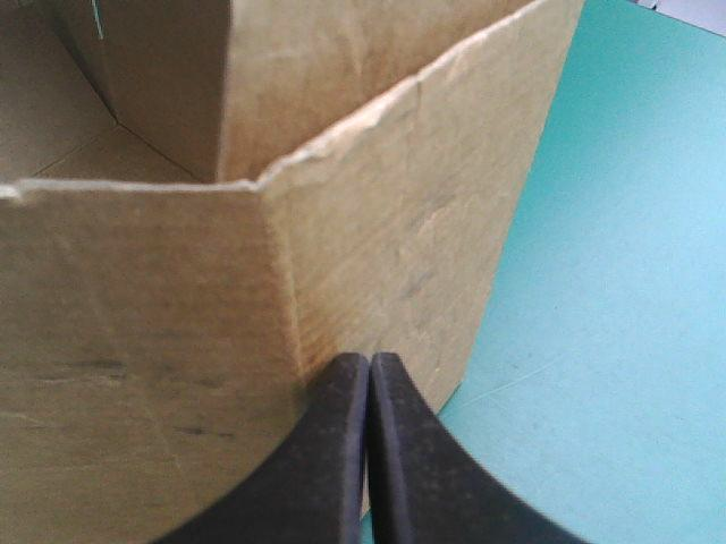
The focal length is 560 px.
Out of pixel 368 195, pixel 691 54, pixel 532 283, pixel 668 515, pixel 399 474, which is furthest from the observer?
pixel 691 54

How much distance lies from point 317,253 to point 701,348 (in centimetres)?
24.6

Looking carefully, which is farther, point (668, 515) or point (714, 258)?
point (714, 258)

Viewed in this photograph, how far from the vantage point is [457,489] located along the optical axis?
0.071 metres

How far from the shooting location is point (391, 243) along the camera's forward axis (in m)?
0.115

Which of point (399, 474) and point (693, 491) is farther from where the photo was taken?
point (693, 491)

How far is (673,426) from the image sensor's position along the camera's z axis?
0.246 meters

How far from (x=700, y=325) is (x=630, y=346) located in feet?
0.121

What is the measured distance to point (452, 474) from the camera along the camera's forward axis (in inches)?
2.96

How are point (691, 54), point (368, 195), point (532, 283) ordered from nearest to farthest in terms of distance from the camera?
1. point (368, 195)
2. point (532, 283)
3. point (691, 54)

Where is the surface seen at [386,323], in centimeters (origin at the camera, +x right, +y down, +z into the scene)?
(0.6, 1.9, 13.5)

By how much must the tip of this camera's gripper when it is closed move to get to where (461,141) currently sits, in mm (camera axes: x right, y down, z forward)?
(20, -55, 0)

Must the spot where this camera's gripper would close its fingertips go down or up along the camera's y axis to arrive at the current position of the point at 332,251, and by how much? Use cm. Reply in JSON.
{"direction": "up", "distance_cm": 3.1}

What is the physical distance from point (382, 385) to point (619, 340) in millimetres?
208

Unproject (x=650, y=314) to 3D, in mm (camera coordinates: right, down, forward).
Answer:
(141, 34, 276)

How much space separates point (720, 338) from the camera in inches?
10.53

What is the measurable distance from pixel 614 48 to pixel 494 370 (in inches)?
10.19

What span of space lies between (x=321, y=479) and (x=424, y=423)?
23mm

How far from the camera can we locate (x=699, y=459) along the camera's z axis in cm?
23.7

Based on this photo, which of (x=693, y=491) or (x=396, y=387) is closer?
(x=396, y=387)

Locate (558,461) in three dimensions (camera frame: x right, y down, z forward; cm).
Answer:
(8.4, 9.2, 24.0)

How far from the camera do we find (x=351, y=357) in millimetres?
114

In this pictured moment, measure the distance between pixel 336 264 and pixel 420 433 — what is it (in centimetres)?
3.1

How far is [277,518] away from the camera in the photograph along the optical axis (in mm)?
63

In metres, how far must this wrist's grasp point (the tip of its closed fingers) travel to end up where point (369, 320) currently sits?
0.016

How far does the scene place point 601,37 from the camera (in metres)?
0.399

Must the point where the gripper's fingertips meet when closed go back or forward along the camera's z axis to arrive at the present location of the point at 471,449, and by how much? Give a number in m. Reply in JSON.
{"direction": "forward", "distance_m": 0.123}
